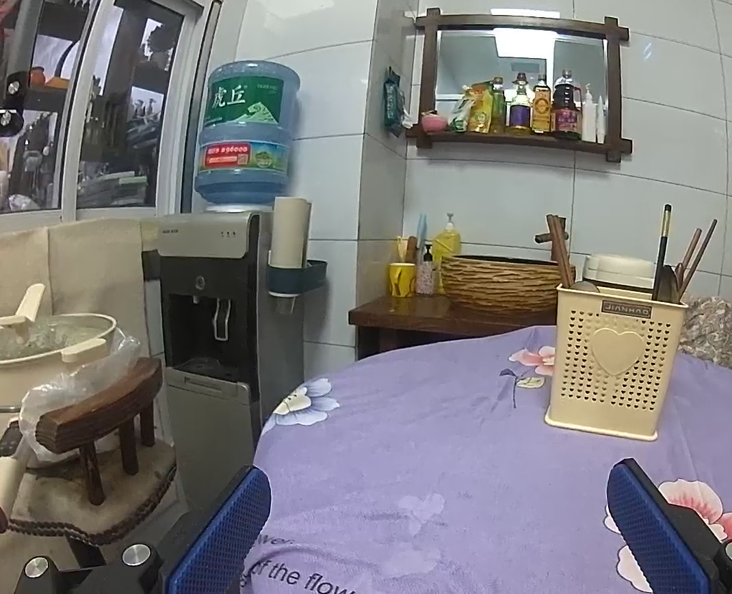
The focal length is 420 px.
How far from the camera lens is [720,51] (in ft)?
3.15

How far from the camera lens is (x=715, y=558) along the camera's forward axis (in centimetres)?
4.9

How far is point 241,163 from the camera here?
98.6 centimetres

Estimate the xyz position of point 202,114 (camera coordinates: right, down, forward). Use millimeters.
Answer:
(-488, -530, 1074)

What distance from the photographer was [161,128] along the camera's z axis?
3.565ft

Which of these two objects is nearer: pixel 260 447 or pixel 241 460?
pixel 260 447

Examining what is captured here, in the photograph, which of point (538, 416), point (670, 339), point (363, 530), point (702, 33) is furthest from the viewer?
point (702, 33)

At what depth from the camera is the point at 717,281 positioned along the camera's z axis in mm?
1110

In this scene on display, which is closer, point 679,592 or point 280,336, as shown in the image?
point 679,592

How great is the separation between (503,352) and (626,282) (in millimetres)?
400

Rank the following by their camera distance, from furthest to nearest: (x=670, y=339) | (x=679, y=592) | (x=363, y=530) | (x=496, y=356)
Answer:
(x=496, y=356) > (x=670, y=339) > (x=363, y=530) > (x=679, y=592)

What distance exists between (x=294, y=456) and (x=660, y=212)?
4.625 ft

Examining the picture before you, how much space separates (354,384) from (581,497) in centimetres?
32.1

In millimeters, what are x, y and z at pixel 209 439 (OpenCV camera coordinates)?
(-448, 377, 1068)

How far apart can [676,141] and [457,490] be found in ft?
4.81

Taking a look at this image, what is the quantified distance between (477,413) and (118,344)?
19.65 inches

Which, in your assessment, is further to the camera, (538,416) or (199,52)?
(199,52)

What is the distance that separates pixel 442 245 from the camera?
1.38 metres

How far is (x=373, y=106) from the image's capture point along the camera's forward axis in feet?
3.74

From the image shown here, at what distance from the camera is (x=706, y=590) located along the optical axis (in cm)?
4.3

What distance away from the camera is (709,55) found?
0.98 metres

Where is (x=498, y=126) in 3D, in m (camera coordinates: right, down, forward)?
(0.415, -0.578, 1.272)

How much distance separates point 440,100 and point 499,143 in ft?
0.92
